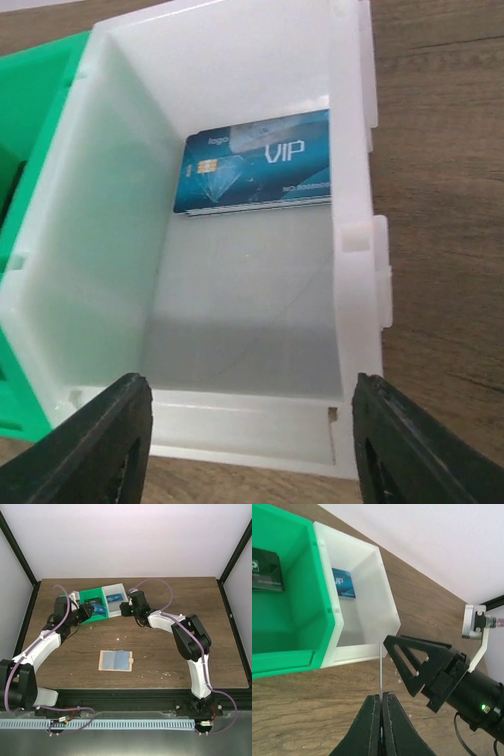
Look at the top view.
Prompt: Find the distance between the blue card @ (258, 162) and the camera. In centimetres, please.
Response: roughly 22 cm

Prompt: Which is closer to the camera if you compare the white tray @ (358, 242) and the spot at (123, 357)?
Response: the white tray @ (358, 242)

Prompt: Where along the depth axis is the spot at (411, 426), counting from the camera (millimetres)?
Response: roughly 69 mm

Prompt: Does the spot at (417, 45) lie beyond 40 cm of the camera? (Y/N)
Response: N

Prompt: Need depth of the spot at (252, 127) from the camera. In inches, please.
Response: roughly 9 in

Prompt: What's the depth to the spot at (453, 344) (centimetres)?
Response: roughly 16 cm

